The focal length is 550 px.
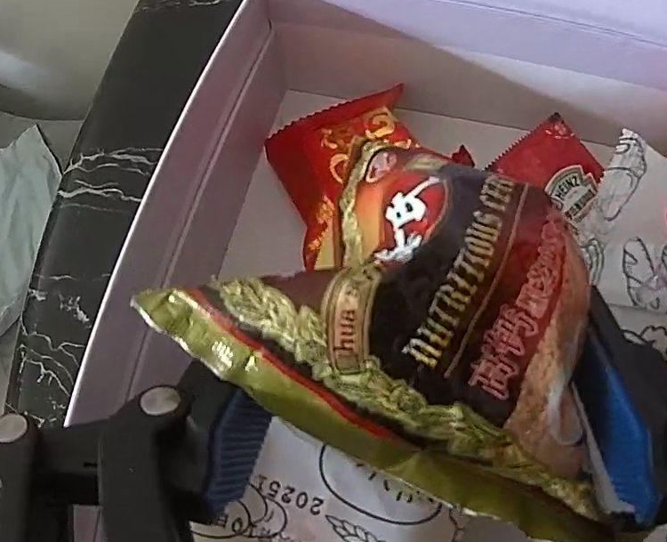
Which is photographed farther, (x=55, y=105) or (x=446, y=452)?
(x=55, y=105)

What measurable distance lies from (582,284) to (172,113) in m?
0.171

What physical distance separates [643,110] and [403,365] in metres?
0.142

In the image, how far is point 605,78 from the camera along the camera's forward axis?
0.506 ft

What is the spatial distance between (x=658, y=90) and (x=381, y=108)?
0.095 meters

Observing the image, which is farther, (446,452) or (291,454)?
(291,454)

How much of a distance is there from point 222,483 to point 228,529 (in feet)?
0.124

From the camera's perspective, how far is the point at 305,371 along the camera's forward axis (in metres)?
0.086

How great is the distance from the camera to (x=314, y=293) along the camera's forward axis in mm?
85

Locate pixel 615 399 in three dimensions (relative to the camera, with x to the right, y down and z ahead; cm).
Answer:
(4.5, 2.3, 8.0)

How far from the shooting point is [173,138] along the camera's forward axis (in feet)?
0.429

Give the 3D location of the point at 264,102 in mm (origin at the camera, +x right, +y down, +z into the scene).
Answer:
(-25, -56, 181)

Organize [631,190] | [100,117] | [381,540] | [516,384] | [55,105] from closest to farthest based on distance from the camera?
[516,384] < [381,540] < [631,190] < [100,117] < [55,105]

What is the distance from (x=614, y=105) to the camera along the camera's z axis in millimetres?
164

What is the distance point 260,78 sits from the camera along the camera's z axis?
0.557 feet

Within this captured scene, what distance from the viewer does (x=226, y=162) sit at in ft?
0.529

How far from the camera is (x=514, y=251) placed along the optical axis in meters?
0.087

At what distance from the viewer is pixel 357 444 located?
0.288 ft

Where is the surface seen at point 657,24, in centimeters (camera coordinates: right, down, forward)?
(9.8, -7.2, 13.2)

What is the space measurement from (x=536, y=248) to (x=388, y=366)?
0.108 ft

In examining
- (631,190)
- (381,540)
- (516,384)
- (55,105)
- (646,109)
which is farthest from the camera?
(55,105)

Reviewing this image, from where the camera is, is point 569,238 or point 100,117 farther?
point 100,117
